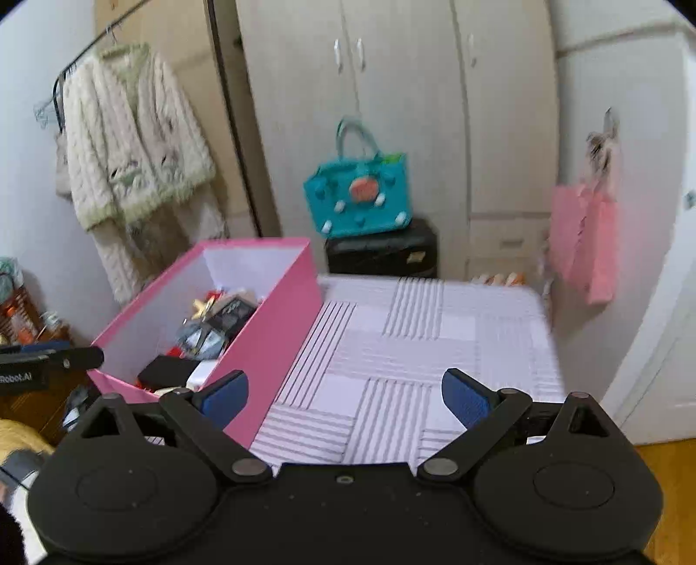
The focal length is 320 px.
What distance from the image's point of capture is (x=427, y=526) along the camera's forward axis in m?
0.042

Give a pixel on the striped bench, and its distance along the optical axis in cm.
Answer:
[435, 339], 41.0 cm

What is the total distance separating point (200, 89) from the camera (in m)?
1.014

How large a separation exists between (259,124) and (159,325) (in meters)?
0.876

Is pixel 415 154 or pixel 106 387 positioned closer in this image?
pixel 106 387

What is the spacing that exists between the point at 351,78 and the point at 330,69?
0.258 ft

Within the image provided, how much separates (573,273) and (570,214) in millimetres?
180

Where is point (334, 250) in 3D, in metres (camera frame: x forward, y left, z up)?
(1.002, 0.031, 0.156)

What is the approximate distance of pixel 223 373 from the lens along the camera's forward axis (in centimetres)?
26.3

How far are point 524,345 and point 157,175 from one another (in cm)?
118.3

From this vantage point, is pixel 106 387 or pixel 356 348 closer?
pixel 106 387

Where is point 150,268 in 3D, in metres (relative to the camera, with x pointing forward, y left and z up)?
(1.488, 1.025, 0.171)

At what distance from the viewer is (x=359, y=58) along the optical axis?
833mm

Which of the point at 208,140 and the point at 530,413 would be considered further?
the point at 208,140

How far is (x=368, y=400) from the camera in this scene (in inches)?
13.68

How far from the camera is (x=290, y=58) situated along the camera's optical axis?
0.853m

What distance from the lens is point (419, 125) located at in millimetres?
946

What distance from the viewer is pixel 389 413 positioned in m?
0.329
